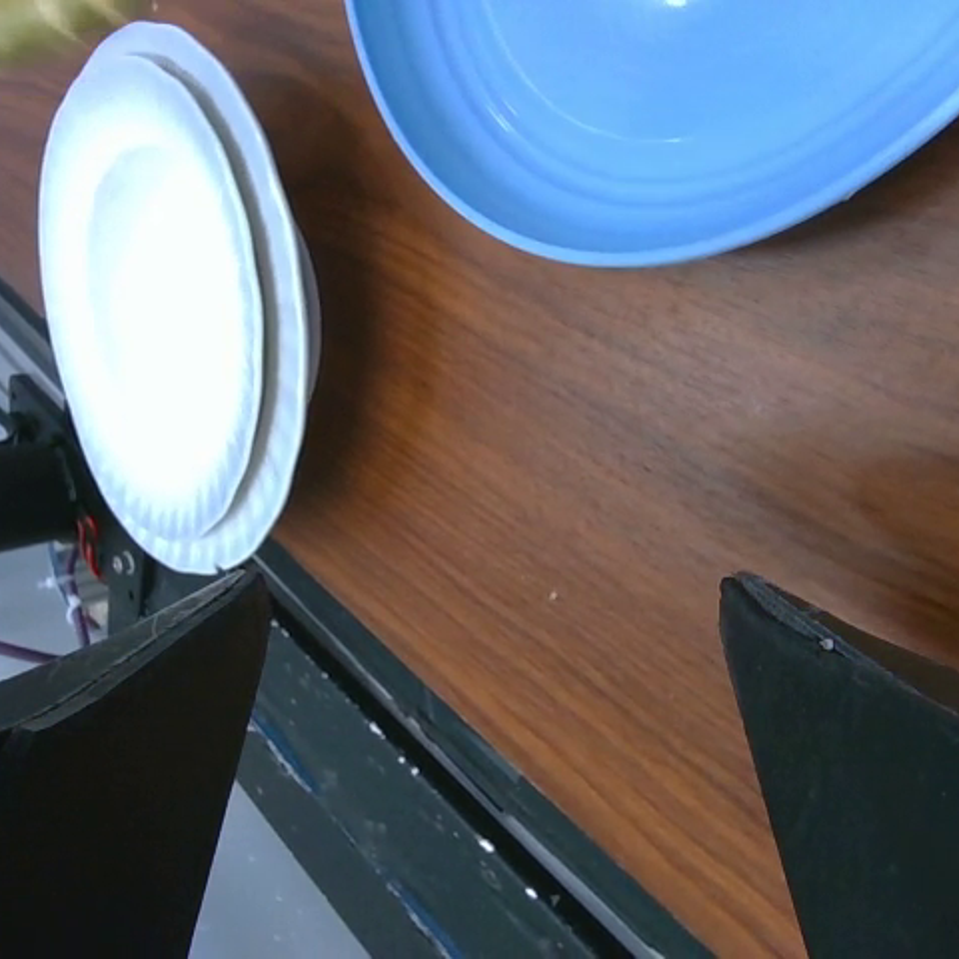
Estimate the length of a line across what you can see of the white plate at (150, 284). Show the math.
Physical size: about 17.9 cm
Edge pixels: (116, 57), (188, 536)
Size in the image = sqrt((188 - 116)^2 + (536 - 57)^2) = 484 px
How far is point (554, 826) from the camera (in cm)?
27.1
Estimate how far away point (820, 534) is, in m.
0.188
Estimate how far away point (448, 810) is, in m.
0.303
